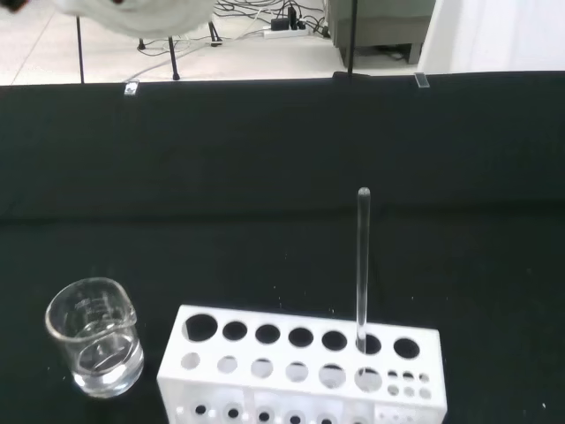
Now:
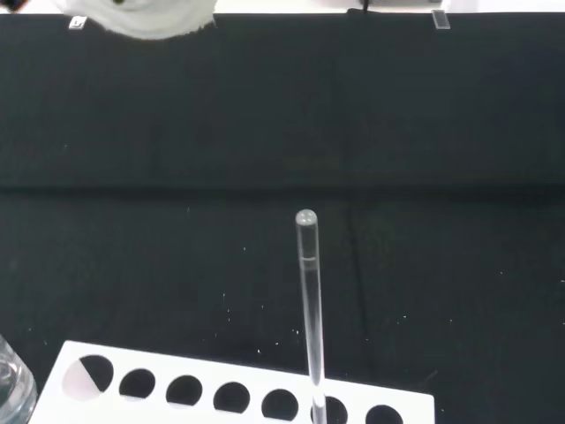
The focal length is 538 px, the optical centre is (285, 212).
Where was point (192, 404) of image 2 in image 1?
[274, 342]
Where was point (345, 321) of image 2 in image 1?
[367, 302]
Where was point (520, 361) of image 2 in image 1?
[499, 325]
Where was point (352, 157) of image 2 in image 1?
[361, 185]
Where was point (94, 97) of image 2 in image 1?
[153, 146]
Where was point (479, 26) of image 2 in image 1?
[452, 84]
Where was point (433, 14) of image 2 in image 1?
[416, 76]
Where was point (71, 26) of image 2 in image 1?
[125, 93]
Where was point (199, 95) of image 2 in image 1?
[235, 143]
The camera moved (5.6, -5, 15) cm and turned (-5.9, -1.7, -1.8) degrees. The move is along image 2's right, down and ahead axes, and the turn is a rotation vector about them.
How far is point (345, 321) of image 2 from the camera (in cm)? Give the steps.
Same point in image 1: (367, 302)
Lens distortion: small
Without the rotation = (367, 302) rotated by (5.9, 1.7, 1.8) degrees = (380, 249)
Disparity in y = 249 − 321 = -72 px
Pixels from centre = 249 − 212 = 37 px
Depth = (focal length × move down − pixels from centre × move ahead) ÷ disparity = (538 × (-5) − 37 × 15) ÷ (-72) = (-2690 − 555) ÷ (-72) = -3245 ÷ (-72) = 45.1 cm
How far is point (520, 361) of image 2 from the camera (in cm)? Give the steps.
Same point in image 1: (499, 325)
Lens distortion: small
Without the rotation = (499, 325) rotated by (5.9, 1.7, 1.8) degrees = (511, 276)
Disparity in y = 276 − 361 = -85 px
Pixels from centre = 276 − 212 = 64 px
Depth = (focal length × move down − pixels from centre × move ahead) ÷ disparity = (538 × (-5) − 64 × 15) ÷ (-85) = (-2690 − 960) ÷ (-85) = -3650 ÷ (-85) = 42.9 cm
